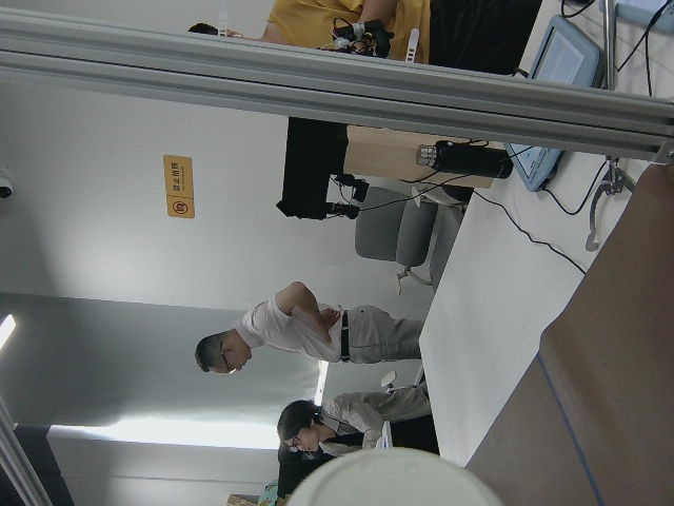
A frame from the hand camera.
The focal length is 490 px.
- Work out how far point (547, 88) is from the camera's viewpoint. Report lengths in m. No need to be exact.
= 0.49
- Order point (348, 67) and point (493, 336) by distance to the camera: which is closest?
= point (348, 67)
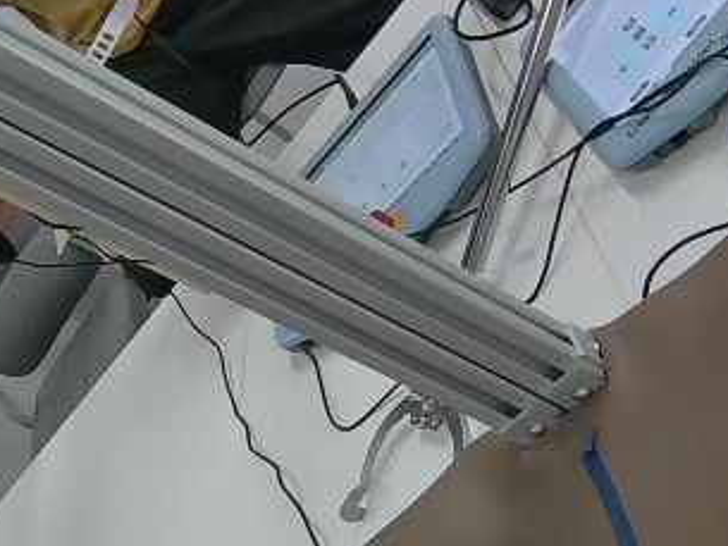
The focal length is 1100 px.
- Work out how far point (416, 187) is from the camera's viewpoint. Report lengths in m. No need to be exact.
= 0.98
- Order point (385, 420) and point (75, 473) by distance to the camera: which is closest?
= point (385, 420)
